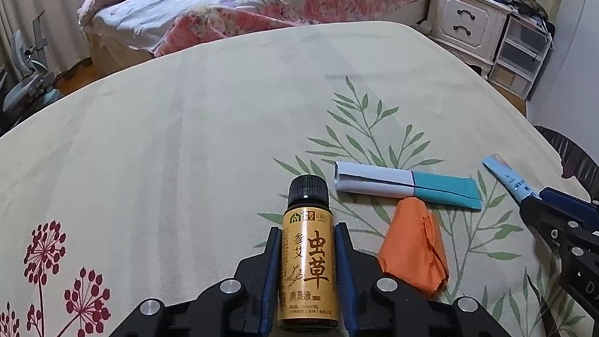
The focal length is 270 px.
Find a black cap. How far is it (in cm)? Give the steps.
Location: (307, 187)
Opposite edges: (289, 191), (327, 191)
Span in the image = 327 - 289 = 38 px
True span ≈ 1.8 cm
Depth = focal length * true span / span in the image = 270 * 1.8 / 38 = 12.8 cm
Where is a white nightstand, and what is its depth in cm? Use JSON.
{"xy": [465, 22], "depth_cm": 131.8}
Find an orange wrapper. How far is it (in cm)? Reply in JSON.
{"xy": [412, 254], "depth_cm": 11.2}
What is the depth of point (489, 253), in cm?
12.2
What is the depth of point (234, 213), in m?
0.144
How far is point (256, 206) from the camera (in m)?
0.147
